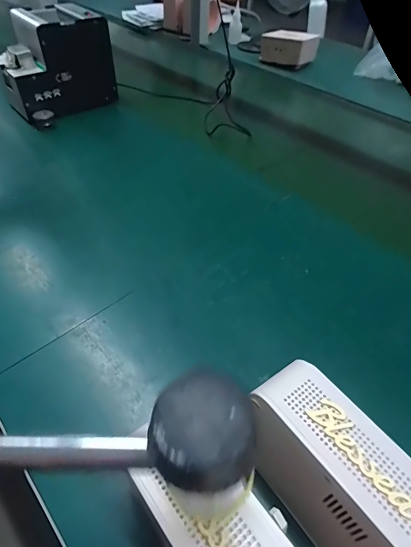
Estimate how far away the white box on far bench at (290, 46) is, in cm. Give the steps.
Edge pixels: (260, 44), (317, 51)
Physical size ≈ 15.1 cm
Size in the image = √((317 - 260)² + (51 - 44)²) = 57 px
Focal length ≈ 350 px
Depth = focal length · physical size / size in the image = 350 · 15.1 / 57 = 92.7 cm
